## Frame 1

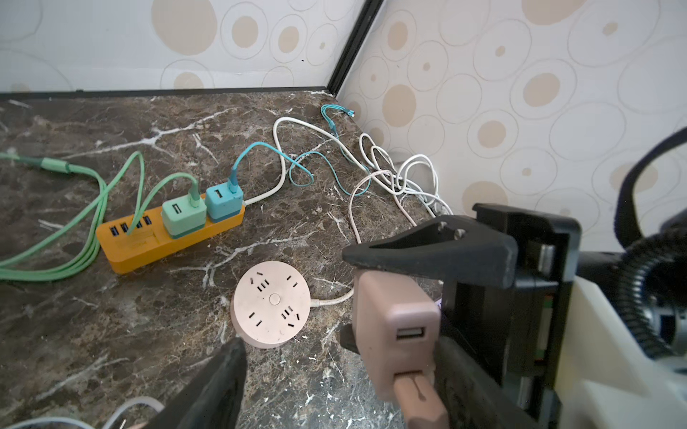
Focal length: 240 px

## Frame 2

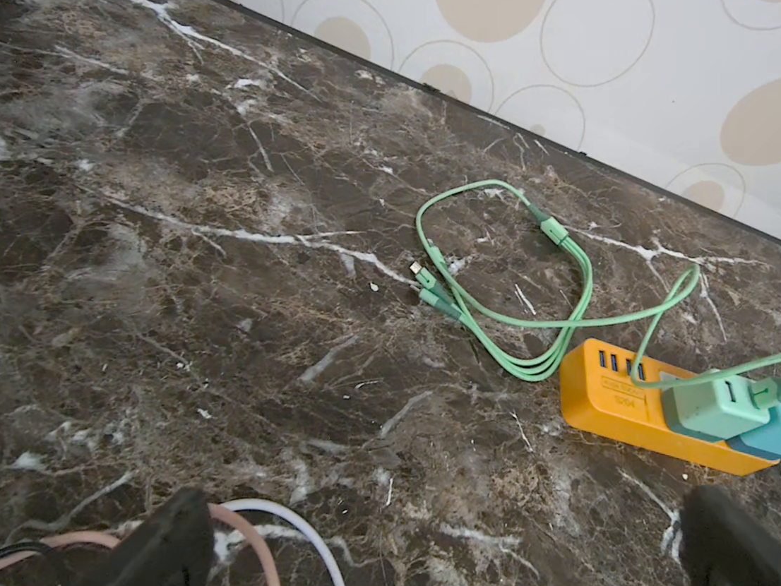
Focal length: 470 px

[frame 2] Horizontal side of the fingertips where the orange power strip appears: right
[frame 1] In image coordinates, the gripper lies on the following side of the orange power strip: right.
